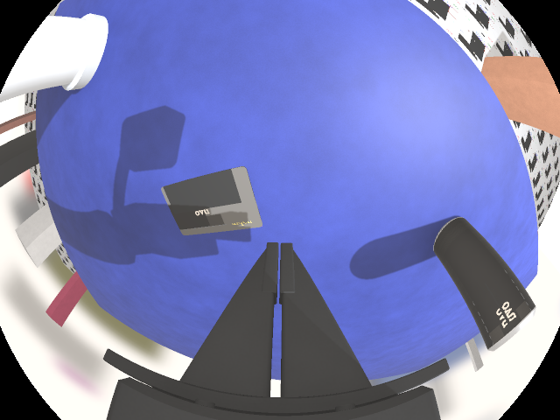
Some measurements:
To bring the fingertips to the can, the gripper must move 15.9 cm right, 2.3 cm down and 2.7 cm back.
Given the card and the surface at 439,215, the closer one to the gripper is the card.
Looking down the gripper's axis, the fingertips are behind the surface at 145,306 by 6.7 cm.
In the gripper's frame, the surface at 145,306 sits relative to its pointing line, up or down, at 25.0 cm down.
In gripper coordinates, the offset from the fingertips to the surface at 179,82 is 7.4 cm left, 10.4 cm up and 5.1 cm forward.
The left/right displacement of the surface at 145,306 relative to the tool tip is 28.7 cm left.
